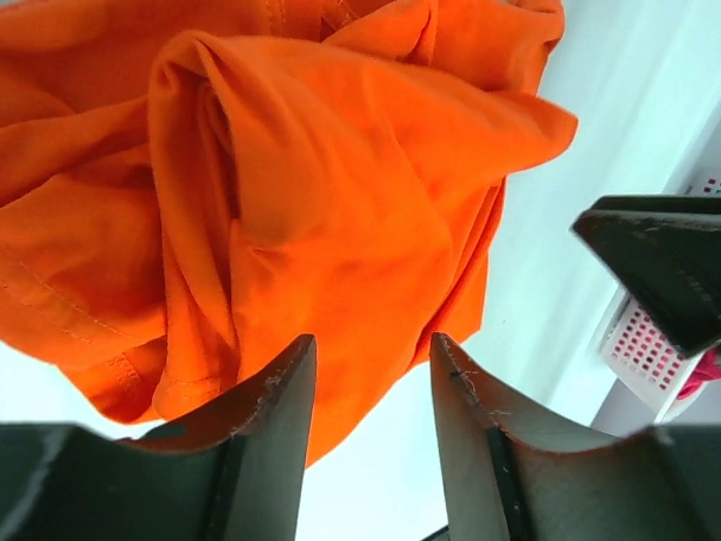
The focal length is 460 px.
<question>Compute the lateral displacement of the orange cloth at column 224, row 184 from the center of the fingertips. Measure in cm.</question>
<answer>4.9 cm left</answer>
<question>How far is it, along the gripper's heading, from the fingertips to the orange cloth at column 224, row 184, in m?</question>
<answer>0.043 m</answer>
